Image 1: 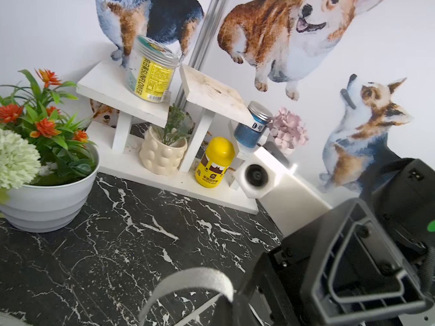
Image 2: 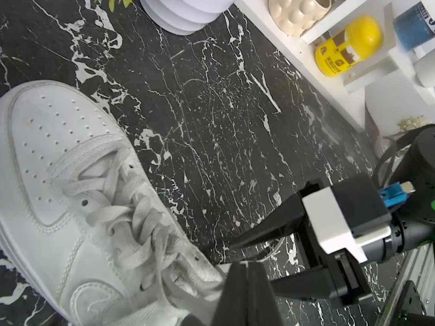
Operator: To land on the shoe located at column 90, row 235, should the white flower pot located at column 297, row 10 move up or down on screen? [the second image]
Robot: down
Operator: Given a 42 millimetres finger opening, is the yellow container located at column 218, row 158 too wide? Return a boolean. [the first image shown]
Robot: true
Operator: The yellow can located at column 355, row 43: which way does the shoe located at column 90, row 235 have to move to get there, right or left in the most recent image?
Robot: right
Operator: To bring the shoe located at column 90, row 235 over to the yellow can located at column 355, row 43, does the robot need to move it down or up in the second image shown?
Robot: up
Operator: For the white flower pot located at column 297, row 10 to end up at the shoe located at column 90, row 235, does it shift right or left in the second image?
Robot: left
